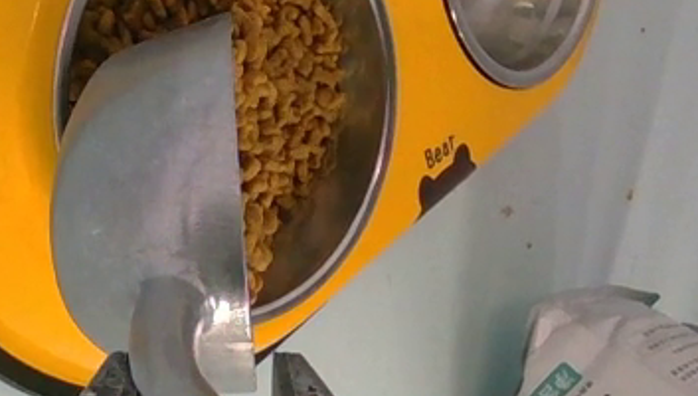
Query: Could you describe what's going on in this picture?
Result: A gripper holds a metal scoop over a bowl of small brown kibble-like pieces set in a yellow feeder. The feeder has a second metal bowl and a dark bear design with the word "Bear" on it. A pale packet with printed text lies in the lower right corner.
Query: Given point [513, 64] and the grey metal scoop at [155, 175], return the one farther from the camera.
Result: point [513, 64]
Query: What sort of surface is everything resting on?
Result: A smooth, pale blue-grey surface.
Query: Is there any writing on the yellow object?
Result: Yes, it says "Bear".
